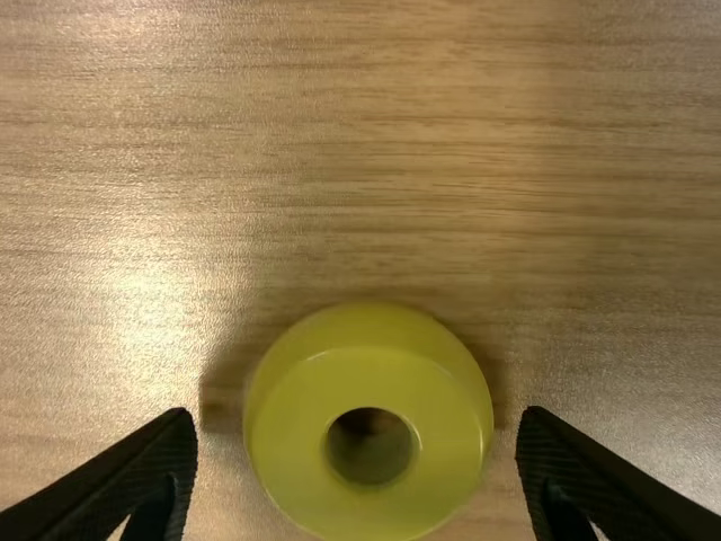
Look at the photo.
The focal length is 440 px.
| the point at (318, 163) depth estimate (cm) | 9 |
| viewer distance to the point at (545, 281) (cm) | 9 |
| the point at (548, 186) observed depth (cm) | 9 |
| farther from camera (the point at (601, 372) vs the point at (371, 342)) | point at (601, 372) |
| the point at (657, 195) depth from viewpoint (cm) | 9 |
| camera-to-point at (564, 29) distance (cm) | 8 |
